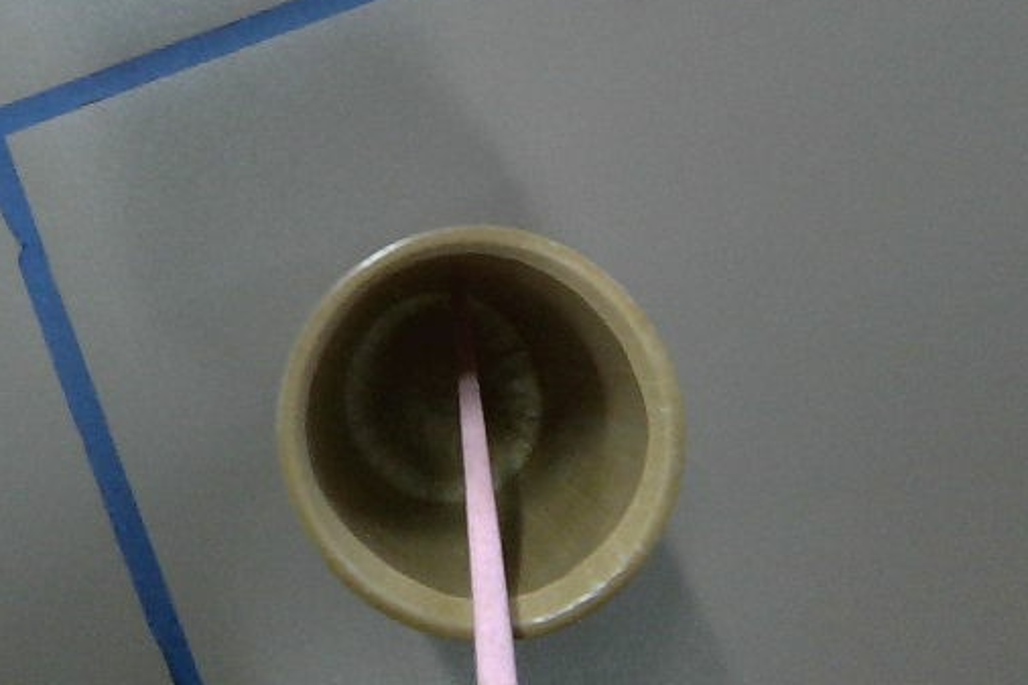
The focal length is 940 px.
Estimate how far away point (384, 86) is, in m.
0.321
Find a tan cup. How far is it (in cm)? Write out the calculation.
Pixel: (299, 429)
Opposite edges: (281, 444), (683, 420)
Size in pixels = sqrt((683 - 281)^2 + (444 - 420)^2) = 403 px
Physical size ≈ 8.6 cm
Distance = focal length * physical size / size in pixels = 940 * 8.6 / 403 = 20.1 cm
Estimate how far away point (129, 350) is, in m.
0.309
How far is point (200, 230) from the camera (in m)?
0.313
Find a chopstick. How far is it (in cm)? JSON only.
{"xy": [480, 547], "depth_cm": 18.5}
